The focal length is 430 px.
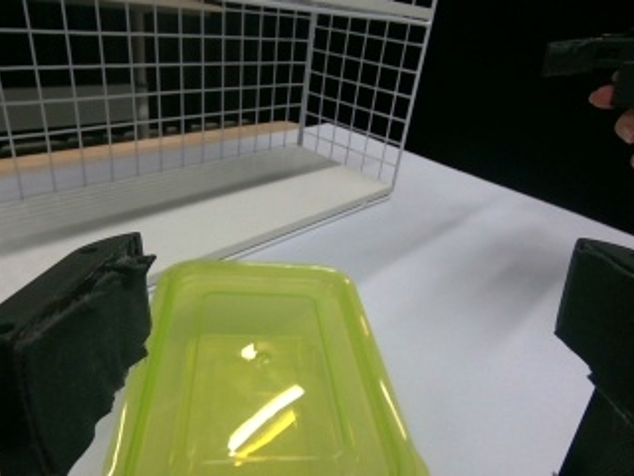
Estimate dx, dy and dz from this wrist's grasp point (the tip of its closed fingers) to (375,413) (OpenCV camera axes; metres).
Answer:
(0.021, 0.083, 0.107)

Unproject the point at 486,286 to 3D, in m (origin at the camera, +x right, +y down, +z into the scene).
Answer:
(0.145, 0.042, 0.369)

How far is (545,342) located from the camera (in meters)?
0.31

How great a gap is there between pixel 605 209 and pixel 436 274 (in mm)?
350

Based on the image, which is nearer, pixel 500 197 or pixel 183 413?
pixel 183 413

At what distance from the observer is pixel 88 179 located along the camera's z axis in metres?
0.40

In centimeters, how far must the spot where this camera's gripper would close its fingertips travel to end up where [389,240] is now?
31.1

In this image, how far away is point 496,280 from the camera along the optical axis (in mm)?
380

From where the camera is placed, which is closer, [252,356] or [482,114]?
[252,356]

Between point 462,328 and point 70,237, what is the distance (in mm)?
299

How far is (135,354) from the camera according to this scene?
0.265 ft

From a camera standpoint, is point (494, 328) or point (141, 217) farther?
point (141, 217)

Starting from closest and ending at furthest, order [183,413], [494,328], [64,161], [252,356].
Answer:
[183,413], [252,356], [494,328], [64,161]

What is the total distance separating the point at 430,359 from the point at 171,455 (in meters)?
0.17

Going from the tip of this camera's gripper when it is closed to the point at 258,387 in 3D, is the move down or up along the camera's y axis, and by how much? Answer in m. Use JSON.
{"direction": "down", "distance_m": 0.075}

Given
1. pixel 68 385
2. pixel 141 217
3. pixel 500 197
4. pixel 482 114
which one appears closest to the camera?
pixel 68 385

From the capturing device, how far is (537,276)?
397mm

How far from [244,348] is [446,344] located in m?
0.14

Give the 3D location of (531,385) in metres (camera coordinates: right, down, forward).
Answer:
(0.137, 0.094, 0.274)

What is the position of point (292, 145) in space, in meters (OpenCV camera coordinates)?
(-0.034, -0.125, 0.584)

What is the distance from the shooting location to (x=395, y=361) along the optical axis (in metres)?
0.28

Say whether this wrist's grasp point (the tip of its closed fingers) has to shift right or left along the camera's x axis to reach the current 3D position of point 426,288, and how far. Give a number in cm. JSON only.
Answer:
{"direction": "right", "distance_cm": 8.2}

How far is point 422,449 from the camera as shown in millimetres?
223

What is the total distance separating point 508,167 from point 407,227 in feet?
0.99

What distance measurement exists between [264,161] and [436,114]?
0.35 meters

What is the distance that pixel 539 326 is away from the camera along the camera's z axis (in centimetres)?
33.1

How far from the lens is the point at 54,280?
0.216 feet
